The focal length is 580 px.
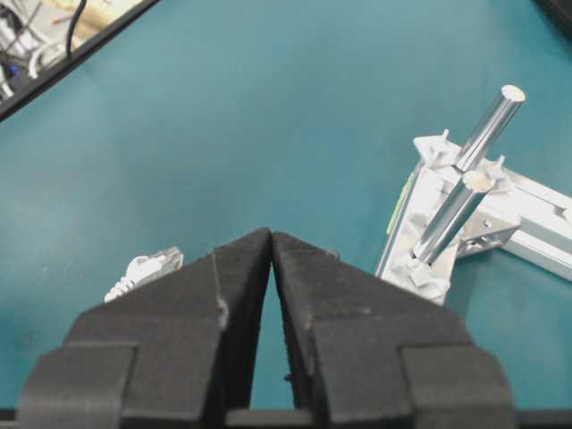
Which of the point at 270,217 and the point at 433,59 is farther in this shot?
the point at 433,59

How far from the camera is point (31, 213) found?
268 mm

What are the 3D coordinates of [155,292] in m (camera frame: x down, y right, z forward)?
(0.012, -0.021, 0.096)

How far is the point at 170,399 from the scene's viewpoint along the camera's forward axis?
7.0 centimetres

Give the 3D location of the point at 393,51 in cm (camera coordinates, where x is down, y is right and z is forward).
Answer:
(-12.9, 8.4, 43.6)

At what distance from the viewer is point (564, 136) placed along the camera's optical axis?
0.41 meters

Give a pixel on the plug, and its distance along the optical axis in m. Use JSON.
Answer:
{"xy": [144, 271], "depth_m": 0.250}

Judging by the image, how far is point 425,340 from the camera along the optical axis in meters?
0.08

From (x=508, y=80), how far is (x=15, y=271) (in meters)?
0.37

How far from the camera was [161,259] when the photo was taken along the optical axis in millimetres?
255

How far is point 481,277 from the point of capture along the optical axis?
12.02 inches

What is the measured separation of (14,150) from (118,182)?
0.05 m

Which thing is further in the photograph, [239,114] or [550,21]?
[550,21]

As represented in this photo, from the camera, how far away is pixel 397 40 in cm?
44.8

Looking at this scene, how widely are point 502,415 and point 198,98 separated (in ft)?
0.99

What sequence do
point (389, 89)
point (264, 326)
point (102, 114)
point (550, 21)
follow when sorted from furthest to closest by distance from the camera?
point (550, 21), point (389, 89), point (102, 114), point (264, 326)

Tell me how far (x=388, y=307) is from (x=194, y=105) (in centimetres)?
27.4

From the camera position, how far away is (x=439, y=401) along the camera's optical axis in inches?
2.74
